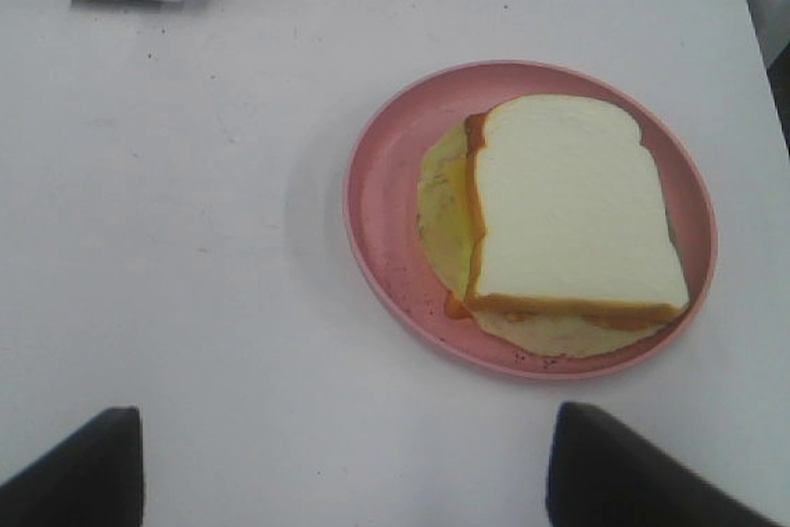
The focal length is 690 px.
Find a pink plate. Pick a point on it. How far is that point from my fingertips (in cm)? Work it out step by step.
Where the fingertips would meet: at (346, 455), depth ~ 12.0 cm
Pink plate: at (397, 136), depth ~ 43.2 cm
Forward = object depth - fingertip depth = 43.2 - 12.0 = 31.2 cm
Right of the fingertips ~ 3.2 cm
Down from the fingertips ~ -11.8 cm
Distance = sqrt(forward**2 + right**2 + down**2) = sqrt(31.2**2 + 3.2**2 + (-11.8)**2) = 33.5 cm
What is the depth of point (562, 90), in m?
0.439
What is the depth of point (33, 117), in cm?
45.0
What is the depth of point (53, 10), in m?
0.490
